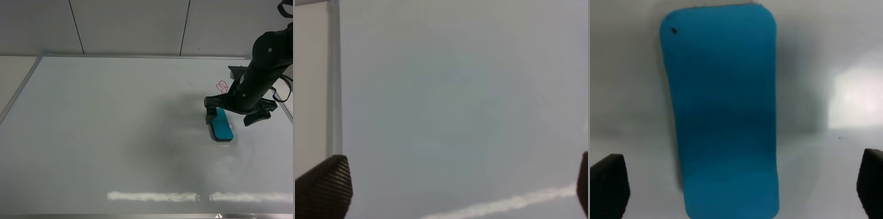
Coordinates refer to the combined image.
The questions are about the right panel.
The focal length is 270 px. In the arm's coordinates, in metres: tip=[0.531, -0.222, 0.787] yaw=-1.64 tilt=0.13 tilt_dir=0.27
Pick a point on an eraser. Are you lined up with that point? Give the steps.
Eraser: pixel (722, 113)
Where the gripper would land: (746, 164)
Error right in the image ≈ -0.011 m
Error up in the image ≈ 0.026 m
Image right, in the arm's axes = (cos(yaw), sin(yaw)) = (cos(-1.64), sin(-1.64)) = (-0.069, -0.998)
Image up, in the arm's axes = (-sin(yaw), cos(yaw)) = (0.998, -0.069)
Move = error right × image right + error up × image up = -0.011 × (-0.069, -0.998) + 0.026 × (0.998, -0.069) = (0.027, 0.009) m
New position = tip + move = (0.531, -0.222) + (0.027, 0.009) = (0.558, -0.213) m
Distance to move = √(0.027² + 0.009²) = 0.028 m
Lined up (within 0.02 m)? 0.028 ≥ 0.02, so no
